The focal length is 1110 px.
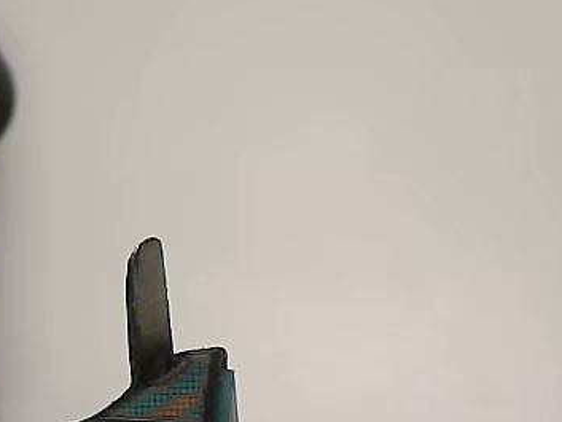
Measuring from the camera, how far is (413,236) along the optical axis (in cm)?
29.9

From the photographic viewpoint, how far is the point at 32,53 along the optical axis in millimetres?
338

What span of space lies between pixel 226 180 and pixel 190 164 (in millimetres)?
12

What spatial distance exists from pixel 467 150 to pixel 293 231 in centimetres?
5.4

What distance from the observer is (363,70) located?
0.32 metres

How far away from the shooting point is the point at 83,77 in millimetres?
332

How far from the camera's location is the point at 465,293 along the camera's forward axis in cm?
29.0

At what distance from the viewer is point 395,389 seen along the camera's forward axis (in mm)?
283

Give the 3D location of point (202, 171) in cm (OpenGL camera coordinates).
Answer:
(-2.2, 1.1, -31.5)

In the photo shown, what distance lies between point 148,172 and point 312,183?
0.05 meters

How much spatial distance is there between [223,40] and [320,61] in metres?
0.03

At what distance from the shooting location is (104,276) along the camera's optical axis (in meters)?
0.31

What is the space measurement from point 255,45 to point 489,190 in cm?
8.3

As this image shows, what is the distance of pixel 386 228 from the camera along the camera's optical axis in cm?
30.0

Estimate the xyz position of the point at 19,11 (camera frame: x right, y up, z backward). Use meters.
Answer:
(-0.086, 0.064, -0.344)

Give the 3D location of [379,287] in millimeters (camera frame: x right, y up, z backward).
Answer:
(26, -20, -294)

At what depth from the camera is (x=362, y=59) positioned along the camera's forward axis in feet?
1.06

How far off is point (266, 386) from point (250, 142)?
0.235ft
